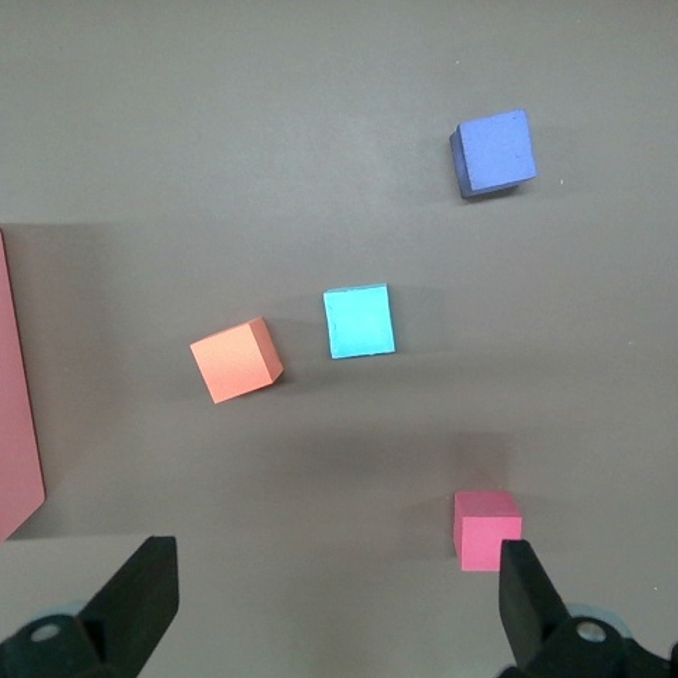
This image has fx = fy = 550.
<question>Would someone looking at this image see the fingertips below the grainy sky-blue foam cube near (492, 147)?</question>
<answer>Yes.</answer>
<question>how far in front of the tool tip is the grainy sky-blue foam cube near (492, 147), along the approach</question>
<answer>33 centimetres.</answer>
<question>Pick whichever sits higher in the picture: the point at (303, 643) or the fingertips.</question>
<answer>The fingertips.</answer>
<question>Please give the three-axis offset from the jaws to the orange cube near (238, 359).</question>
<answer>12 centimetres to the left, then 2 centimetres up, then 34 centimetres forward.</answer>
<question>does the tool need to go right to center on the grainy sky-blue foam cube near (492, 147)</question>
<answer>Yes.</answer>
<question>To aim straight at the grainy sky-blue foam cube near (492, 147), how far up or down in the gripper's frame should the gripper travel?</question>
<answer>21 centimetres up.</answer>
